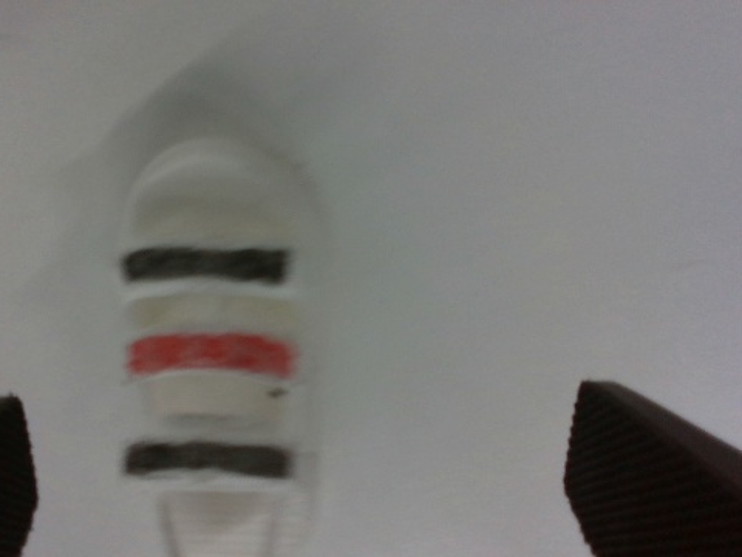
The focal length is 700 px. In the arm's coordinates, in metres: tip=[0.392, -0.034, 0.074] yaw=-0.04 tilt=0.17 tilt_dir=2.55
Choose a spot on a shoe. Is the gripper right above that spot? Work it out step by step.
Shoe: pixel (209, 356)
Where the gripper would land: (342, 307)
Error right in the picture: about -0.029 m
Error up in the picture: about 0.001 m
Picture right, in the arm's axes = (cos(yaw), sin(yaw)) = (cos(-0.04), sin(-0.04)) = (0.999, -0.040)
Picture up, in the arm's axes = (-sin(yaw), cos(yaw)) = (0.040, 0.999)
Move = error right * picture right + error up * picture up = -0.029 * (0.999, -0.040) + 0.001 * (0.040, 0.999) = (-0.029, 0.002) m
New position = tip + move = (0.392, -0.034) + (-0.029, 0.002) = (0.363, -0.032) m
Distance to move = sqrt((-0.029)^2 + 0.002^2) = 0.029 m
Lined up (within 0.02 m)? 0.029 >= 0.02, so no
